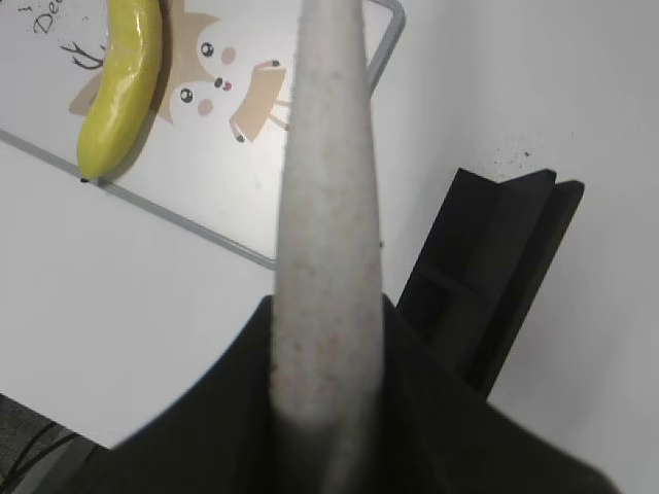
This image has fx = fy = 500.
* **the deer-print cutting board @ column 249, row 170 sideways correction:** 0.05 m to the left
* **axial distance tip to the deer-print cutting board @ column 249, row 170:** 0.27 m
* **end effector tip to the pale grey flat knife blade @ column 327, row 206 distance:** 0.05 m
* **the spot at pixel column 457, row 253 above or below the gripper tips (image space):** above
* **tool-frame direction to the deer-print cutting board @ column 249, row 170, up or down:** down
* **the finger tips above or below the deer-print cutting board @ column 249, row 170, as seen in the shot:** below
